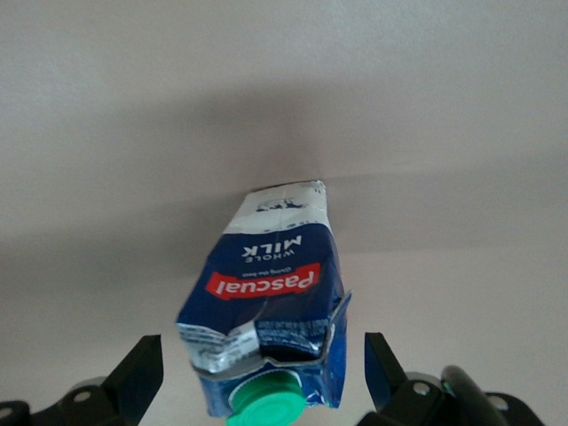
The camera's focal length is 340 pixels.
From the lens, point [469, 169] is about 11.7 inches away.
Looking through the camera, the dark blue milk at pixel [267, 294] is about 6.2 inches away.
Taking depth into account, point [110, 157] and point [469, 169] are 12.8 inches apart.
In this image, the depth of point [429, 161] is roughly 11.7 inches.
